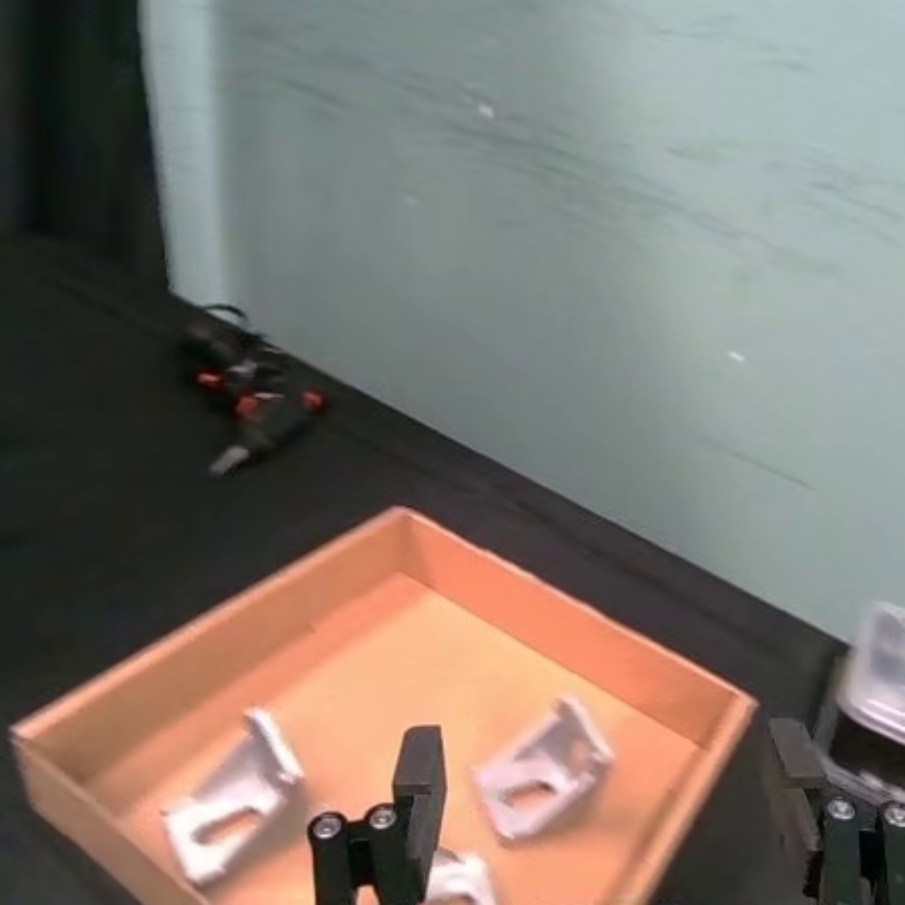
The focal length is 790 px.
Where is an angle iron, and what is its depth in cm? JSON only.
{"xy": [544, 763], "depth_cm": 32.7}
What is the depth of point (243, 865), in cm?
27.7
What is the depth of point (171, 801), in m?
0.292
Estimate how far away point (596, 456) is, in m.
0.840
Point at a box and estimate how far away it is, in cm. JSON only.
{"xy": [205, 653], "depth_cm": 32.3}
